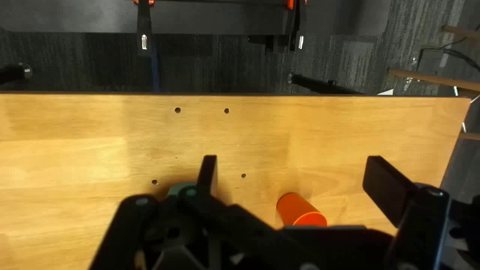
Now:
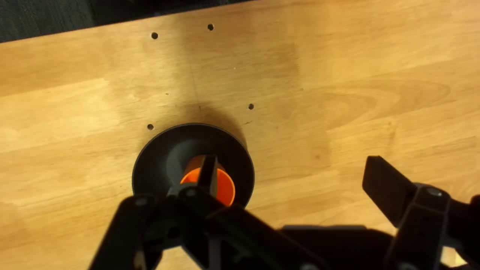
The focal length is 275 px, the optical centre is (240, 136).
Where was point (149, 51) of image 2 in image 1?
[170, 121]
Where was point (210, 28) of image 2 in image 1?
[226, 112]
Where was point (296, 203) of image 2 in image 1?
hidden
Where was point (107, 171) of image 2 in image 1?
[105, 214]
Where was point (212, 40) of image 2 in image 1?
[225, 121]
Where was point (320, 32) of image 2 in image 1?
[311, 127]
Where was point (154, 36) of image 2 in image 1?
[177, 111]
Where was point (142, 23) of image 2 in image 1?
[170, 98]
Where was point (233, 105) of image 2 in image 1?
[229, 173]
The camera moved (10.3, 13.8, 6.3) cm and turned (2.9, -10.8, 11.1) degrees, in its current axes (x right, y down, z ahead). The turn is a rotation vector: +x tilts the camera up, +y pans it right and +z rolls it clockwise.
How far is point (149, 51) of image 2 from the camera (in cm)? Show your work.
In image 1: (170, 121)
Lens distortion: small
With the camera's turn undone = (170, 121) rotated by (-2.9, 10.8, -11.1) degrees = (223, 144)
Parallax in y = 144 − 51 = 93 px
Pixels from centre = 144 − 136 = 8 px
Depth = (focal length × move down − pixels from centre × move ahead) / parallax = (275 × 13.8 − 8 × 6.3) / 93 = (3795 − 50.4) / 93 = 3744.6 / 93 = 40.3 cm
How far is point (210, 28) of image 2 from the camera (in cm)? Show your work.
In image 1: (226, 112)
Lens distortion: small
With the camera's turn undone = (226, 112) rotated by (-2.9, 10.8, -11.1) degrees = (275, 124)
Parallax in y = 124 − 28 = 96 px
Pixels from centre = 124 − 136 = -12 px
Depth = (focal length × move down − pixels from centre × move ahead) / parallax = (275 × 13.8 − (-12) × 6.3) / 96 = (3795 − (-75.6)) / 96 = 3870.6 / 96 = 40.3 cm
